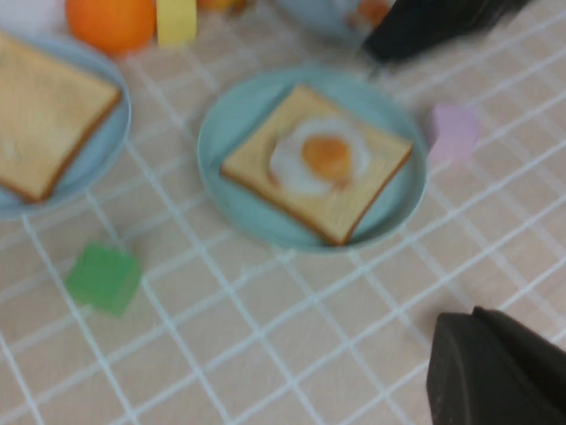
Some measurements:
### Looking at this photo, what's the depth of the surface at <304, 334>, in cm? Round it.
Looks like 38 cm.

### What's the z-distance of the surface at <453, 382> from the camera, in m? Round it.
0.10 m or so.

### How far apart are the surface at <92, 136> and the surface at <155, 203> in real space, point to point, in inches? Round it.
Approximately 3 in.

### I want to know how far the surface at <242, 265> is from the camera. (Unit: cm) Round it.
Approximately 41 cm.

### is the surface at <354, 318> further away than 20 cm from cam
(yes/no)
yes

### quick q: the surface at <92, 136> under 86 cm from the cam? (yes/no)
yes

